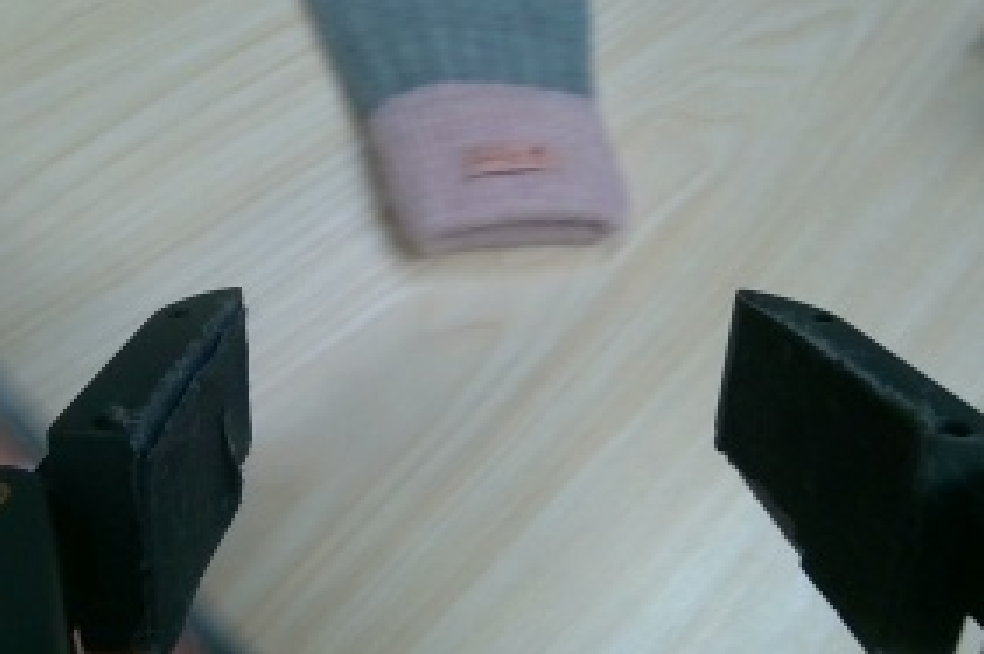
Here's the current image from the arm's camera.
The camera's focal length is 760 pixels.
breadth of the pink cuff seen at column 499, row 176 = 3.0 inches
